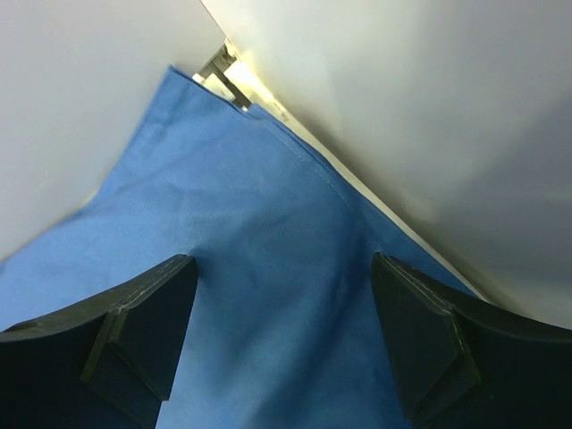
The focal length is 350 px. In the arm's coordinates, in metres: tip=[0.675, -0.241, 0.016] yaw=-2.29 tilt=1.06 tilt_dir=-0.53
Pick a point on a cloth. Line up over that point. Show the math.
Cloth: at (213, 182)
Going straight down, the gripper lands at: (277, 257)
Gap right in the picture ≈ -0.032 m
Gap up in the picture ≈ 0.035 m
Picture right, in the arm's axes = (cos(yaw), sin(yaw)) = (cos(-2.29), sin(-2.29)) = (-0.659, -0.752)
Picture up, in the arm's axes = (-sin(yaw), cos(yaw)) = (0.752, -0.659)
Move = gap right × picture right + gap up × picture up = -0.032 × (-0.659, -0.752) + 0.035 × (0.752, -0.659) = (0.047, 0.001) m
Target = tip + move = (0.675, -0.241) + (0.047, 0.001) = (0.722, -0.240) m
Distance to move = √(0.047² + 0.001²) = 0.047 m
Already lined up (within 0.02 m)? 0.047 ≥ 0.02, so no
